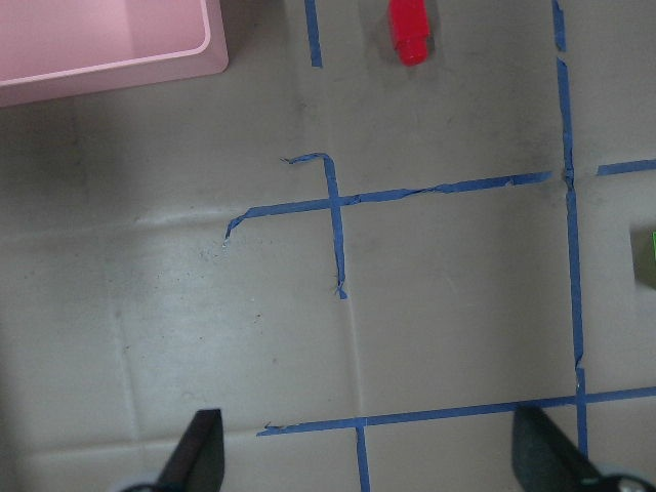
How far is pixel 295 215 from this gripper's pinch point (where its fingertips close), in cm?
35.0

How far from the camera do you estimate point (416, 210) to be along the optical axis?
19.33 inches

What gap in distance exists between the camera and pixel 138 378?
0.523 metres

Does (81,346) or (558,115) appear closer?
(558,115)

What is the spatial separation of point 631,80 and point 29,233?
0.637m

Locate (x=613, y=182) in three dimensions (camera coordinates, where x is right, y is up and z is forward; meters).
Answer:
(0.287, 0.064, 0.481)

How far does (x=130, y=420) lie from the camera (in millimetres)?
530

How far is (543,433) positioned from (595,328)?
0.438 meters

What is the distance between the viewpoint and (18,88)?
40.2cm

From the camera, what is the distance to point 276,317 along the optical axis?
0.510 meters

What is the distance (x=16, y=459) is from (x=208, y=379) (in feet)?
0.809

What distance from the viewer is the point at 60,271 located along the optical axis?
0.510m

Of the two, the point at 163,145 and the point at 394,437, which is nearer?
the point at 163,145

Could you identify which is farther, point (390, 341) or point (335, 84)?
point (390, 341)

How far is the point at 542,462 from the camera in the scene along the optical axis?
124 mm

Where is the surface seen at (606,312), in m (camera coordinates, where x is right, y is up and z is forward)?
(0.289, -0.069, 0.498)

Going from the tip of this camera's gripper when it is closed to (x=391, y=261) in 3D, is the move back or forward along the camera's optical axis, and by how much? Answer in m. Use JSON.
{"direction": "forward", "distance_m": 0.338}

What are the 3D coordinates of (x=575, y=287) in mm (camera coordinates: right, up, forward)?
(256, -43, 496)

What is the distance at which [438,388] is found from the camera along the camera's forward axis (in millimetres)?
515

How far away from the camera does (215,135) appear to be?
487 millimetres

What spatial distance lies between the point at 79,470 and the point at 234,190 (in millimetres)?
368

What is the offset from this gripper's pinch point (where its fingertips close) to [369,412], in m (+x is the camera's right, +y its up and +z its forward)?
(0.031, -0.124, 0.360)

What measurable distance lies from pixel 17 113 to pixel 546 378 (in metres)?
0.621

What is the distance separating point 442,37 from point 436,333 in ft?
0.987

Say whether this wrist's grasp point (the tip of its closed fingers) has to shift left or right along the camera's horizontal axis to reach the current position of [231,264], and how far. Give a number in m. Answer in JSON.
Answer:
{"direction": "left", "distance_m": 0.116}
